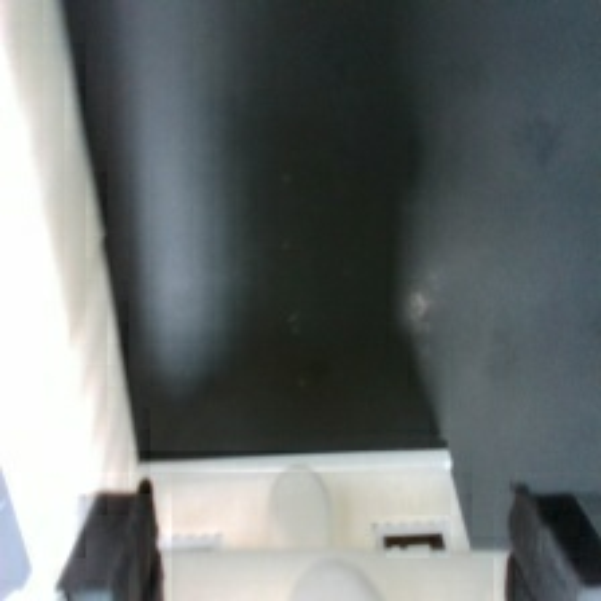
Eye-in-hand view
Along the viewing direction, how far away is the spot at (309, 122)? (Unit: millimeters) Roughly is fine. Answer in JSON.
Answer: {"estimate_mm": 118}
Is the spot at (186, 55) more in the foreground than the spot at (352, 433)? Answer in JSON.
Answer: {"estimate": true}
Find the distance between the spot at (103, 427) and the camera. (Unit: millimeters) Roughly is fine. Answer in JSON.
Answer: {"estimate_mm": 115}
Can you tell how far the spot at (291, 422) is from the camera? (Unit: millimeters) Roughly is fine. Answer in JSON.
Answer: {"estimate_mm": 156}
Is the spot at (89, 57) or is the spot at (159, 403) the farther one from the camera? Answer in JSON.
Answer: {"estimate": "spot at (159, 403)"}
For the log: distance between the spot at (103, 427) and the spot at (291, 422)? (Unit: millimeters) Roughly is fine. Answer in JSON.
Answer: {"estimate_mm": 65}
